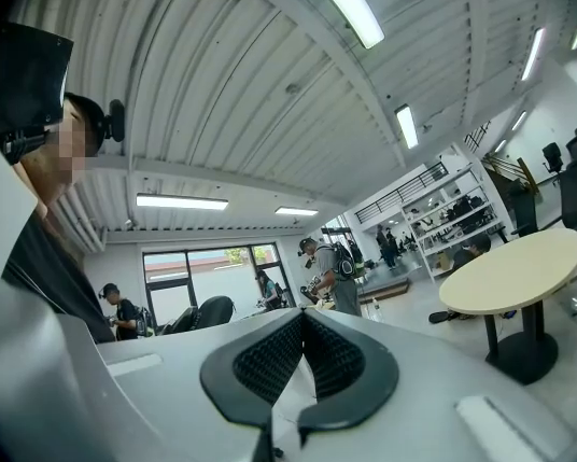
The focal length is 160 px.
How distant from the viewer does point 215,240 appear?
388.9 cm

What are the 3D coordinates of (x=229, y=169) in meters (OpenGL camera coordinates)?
(-0.852, 0.877, -2.208)

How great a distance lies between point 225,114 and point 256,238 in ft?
11.709

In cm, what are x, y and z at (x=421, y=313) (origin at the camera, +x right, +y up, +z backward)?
(208.9, -134.2, -192.9)

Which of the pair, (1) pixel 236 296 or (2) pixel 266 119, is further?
(1) pixel 236 296

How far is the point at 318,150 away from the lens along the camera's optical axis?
2.377m

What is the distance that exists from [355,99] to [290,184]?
183.6cm

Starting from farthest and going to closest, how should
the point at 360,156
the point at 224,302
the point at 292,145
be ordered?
1. the point at 360,156
2. the point at 292,145
3. the point at 224,302

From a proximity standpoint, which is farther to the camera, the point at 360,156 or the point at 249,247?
the point at 249,247

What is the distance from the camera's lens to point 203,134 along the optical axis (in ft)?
5.075

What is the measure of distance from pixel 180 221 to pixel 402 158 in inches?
191.91

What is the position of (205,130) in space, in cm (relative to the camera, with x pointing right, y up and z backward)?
(-92.4, 107.9, -151.8)

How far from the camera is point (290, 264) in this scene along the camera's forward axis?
5.007m

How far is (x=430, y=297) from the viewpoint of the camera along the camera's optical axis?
221.7cm

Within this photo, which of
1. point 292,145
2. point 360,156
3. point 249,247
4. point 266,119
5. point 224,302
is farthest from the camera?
point 249,247

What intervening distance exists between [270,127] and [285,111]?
26.6cm

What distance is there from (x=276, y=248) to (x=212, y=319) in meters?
4.948

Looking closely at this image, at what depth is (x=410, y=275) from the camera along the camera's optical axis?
361.2 centimetres

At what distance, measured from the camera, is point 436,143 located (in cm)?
278.9

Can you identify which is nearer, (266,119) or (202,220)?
(266,119)

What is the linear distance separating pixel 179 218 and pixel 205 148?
1.716m

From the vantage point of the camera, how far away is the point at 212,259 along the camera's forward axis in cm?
385.6

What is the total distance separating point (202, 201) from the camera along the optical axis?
209.0 cm
